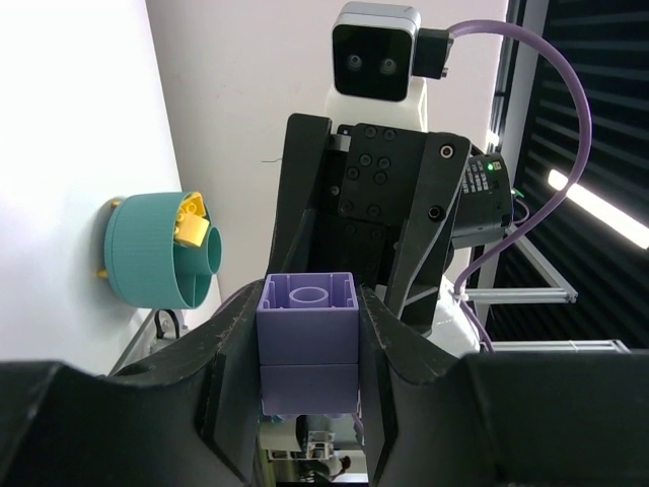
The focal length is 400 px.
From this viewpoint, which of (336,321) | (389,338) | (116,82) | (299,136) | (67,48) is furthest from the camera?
(116,82)

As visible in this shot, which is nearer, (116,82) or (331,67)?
(116,82)

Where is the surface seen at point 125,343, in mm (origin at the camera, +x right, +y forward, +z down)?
(-263, 512, 129)

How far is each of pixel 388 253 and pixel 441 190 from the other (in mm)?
47

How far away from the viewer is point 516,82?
148.13 inches

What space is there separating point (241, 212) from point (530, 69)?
153.31 inches

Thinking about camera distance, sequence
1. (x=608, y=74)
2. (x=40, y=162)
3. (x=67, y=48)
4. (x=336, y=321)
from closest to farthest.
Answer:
1. (x=336, y=321)
2. (x=40, y=162)
3. (x=67, y=48)
4. (x=608, y=74)

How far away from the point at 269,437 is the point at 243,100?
5.135 metres

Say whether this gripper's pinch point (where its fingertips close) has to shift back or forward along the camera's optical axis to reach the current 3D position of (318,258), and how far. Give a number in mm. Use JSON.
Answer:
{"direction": "forward", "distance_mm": 75}

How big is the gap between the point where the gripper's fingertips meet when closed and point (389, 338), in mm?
62

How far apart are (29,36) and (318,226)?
1.140 ft

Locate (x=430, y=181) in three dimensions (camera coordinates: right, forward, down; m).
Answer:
(0.049, 0.189, -0.030)

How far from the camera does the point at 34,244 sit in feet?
1.177

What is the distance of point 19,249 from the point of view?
13.45 inches

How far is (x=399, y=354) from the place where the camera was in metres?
0.081

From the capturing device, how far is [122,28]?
1.679 ft

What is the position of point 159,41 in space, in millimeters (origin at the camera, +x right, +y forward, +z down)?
(-283, 661, -341)

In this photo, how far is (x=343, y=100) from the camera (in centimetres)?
22.5

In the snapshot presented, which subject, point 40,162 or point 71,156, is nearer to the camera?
point 40,162

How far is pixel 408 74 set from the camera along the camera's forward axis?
0.672ft

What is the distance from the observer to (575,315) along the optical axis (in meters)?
3.164

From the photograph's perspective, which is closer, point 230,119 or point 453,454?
point 453,454

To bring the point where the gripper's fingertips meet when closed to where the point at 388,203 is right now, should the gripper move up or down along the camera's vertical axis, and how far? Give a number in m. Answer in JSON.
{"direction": "up", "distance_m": 0.040}

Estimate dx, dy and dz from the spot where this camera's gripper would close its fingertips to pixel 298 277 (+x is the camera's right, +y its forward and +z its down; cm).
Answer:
(-0.4, 0.1, -0.6)

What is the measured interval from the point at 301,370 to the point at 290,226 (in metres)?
0.074

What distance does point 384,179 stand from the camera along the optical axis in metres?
0.210

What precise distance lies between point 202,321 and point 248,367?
28.78 inches
